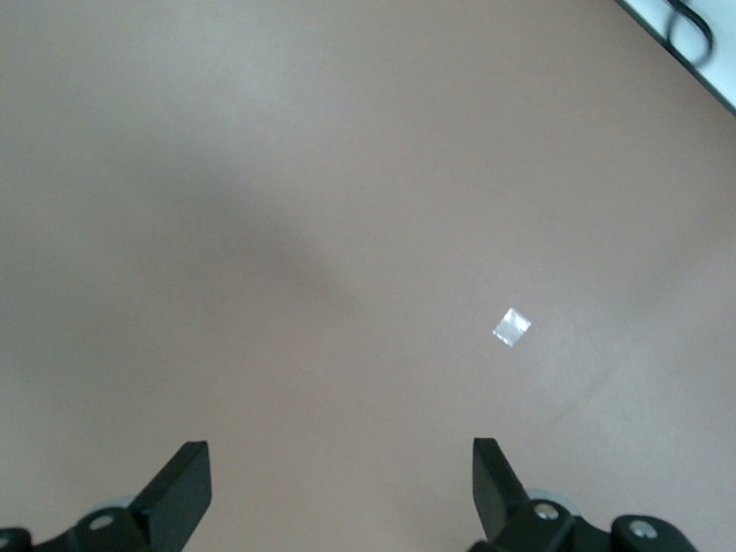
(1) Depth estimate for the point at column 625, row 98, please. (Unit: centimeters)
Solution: Maybe 40.7 cm.
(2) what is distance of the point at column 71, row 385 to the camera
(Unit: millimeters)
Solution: 452 mm from the camera.
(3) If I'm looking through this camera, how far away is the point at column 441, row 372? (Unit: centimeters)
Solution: Approximately 43.2 cm.
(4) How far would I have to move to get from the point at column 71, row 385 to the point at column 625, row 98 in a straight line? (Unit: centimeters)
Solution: Straight line: 60.8 cm.
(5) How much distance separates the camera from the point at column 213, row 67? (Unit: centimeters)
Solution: Somewhere near 42.5 cm.
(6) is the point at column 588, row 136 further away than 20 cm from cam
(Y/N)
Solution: Y
